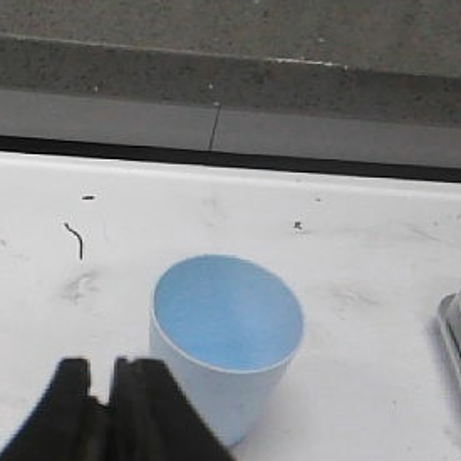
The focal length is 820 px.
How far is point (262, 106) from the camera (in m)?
0.570
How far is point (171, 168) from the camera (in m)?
0.601
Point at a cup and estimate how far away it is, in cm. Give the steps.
Pixel: (228, 324)
Edges: (175, 263), (272, 387)
Apparent size = sqrt((272 - 175)**2 + (387 - 263)**2) = 157 px
True size ~ 7.9 cm
Distance from the camera = focal length * true size / apparent size = 820 * 7.9 / 157 = 41.3 cm
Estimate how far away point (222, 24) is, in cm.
57.1
